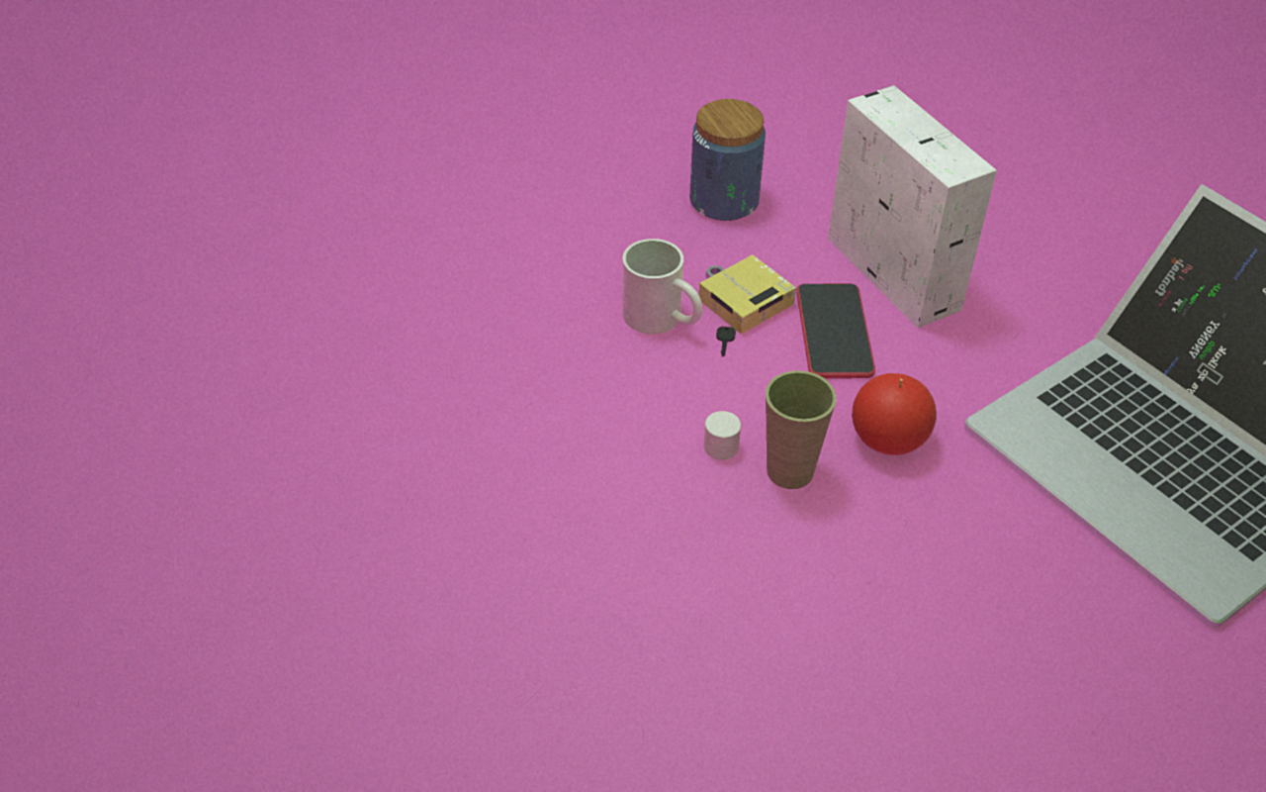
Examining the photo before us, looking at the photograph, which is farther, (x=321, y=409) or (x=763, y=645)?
(x=321, y=409)

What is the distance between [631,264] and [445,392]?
0.247 metres

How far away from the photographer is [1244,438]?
1360mm

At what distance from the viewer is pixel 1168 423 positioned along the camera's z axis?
137.6 centimetres

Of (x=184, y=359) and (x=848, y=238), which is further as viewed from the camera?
(x=848, y=238)

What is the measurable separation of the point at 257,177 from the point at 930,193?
2.695 feet

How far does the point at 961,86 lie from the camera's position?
182.3 cm

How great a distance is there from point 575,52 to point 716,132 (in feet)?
1.376

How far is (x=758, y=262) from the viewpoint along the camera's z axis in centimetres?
152.4

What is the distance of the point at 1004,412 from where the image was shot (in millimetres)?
1386

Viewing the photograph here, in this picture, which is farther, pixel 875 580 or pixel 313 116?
pixel 313 116

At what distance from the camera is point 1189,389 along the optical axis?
4.583 ft

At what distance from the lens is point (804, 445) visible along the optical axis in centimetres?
127.1

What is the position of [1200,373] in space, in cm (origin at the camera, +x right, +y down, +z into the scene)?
(58.3, -2.3, 139.0)

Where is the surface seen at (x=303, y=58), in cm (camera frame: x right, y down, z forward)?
(-45.3, -46.2, 185.6)

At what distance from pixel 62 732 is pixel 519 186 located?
0.826 metres

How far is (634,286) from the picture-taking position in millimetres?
1439

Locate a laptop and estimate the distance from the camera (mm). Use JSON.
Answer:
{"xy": [1163, 416], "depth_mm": 1383}

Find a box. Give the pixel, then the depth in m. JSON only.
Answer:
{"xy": [909, 204], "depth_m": 1.422}
